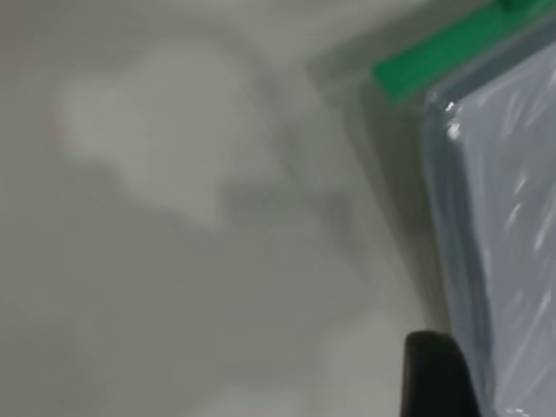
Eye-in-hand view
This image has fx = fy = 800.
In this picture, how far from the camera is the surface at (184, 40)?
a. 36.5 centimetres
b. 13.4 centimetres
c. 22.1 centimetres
c

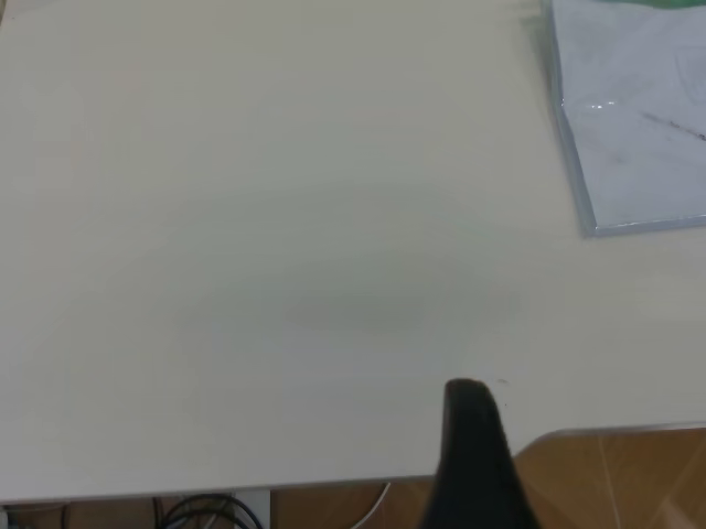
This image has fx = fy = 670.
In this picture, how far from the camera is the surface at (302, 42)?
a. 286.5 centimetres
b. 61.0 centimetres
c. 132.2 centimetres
b

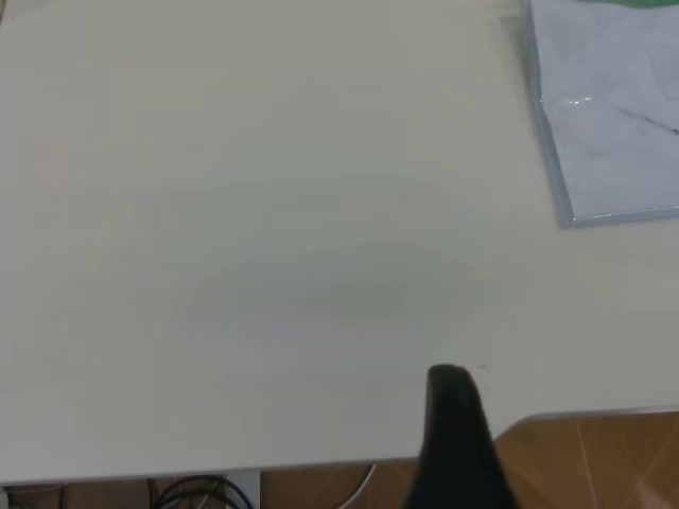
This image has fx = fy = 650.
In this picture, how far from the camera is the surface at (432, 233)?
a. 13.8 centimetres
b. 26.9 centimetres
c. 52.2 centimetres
c

